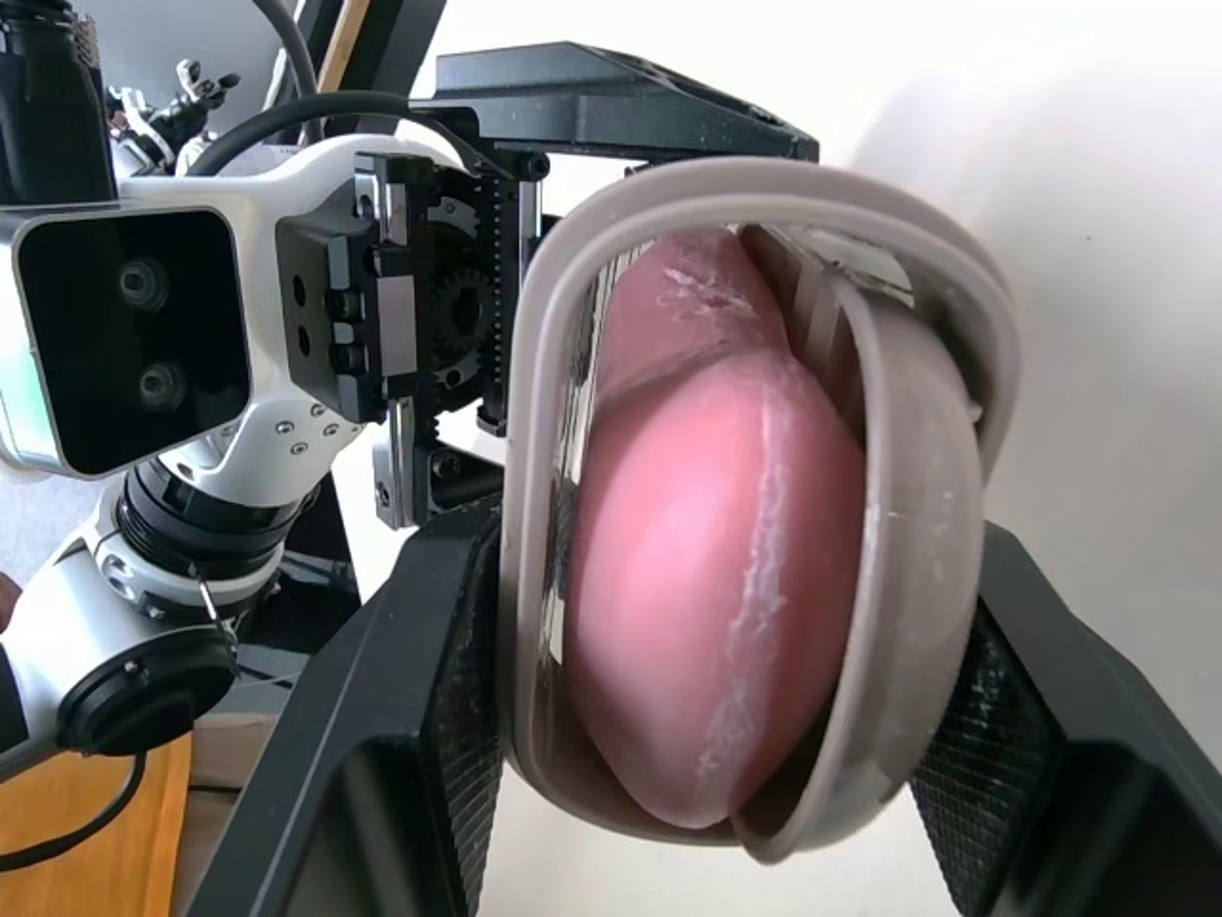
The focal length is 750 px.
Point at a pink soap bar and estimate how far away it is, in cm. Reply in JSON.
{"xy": [722, 478], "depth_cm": 5.7}
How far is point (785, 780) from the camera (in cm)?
6.4
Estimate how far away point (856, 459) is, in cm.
6.1
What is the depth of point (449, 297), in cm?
14.1
